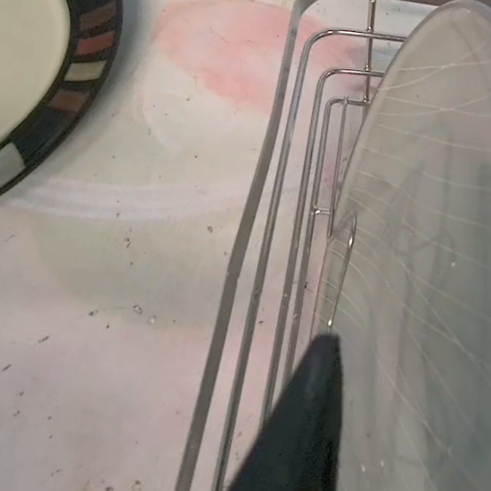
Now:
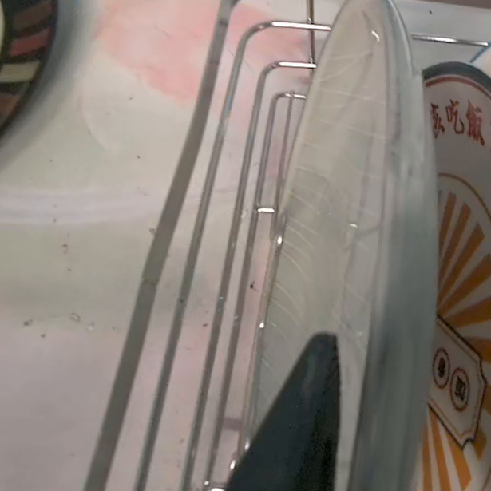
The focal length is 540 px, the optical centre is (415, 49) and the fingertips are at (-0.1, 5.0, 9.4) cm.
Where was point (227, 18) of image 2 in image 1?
[296, 27]
